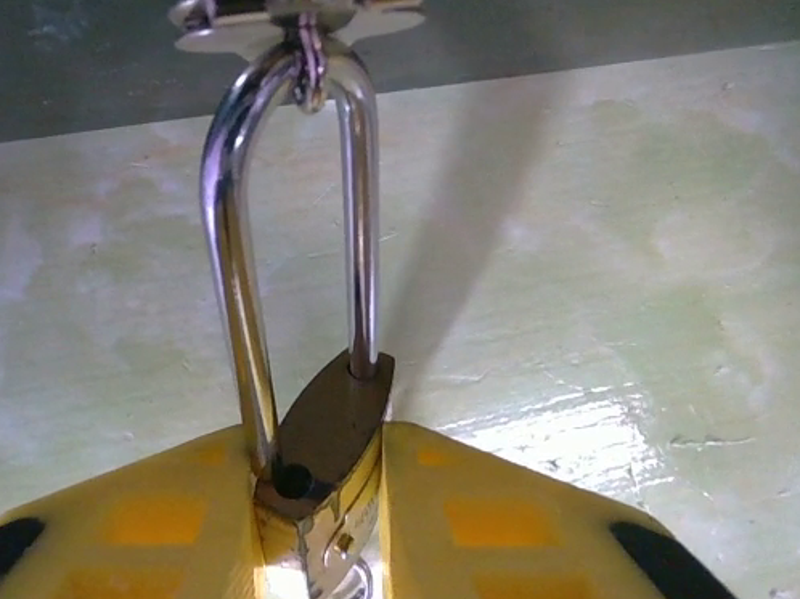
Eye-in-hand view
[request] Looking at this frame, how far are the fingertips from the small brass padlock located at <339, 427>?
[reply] About 0.007 metres.
